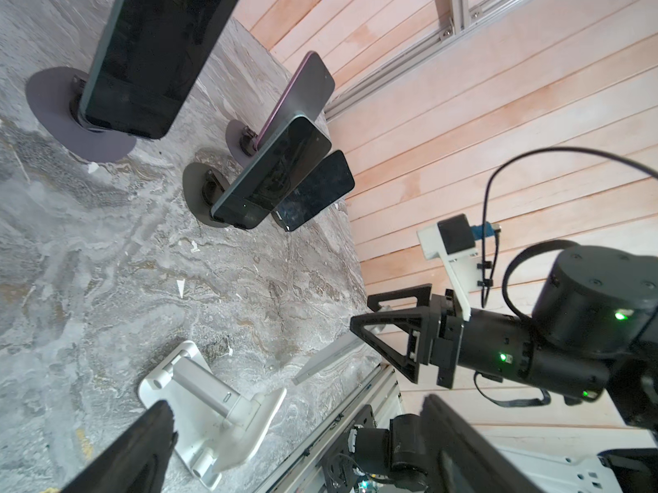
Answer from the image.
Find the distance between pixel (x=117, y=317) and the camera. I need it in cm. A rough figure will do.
22 centimeters
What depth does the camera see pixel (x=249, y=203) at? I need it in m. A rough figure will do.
0.32 meters
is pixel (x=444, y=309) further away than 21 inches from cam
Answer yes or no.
no
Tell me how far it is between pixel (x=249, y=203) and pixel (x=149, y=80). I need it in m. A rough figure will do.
0.14 meters
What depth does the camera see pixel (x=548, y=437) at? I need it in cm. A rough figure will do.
66 centimeters
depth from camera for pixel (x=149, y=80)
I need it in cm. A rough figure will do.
21 centimeters
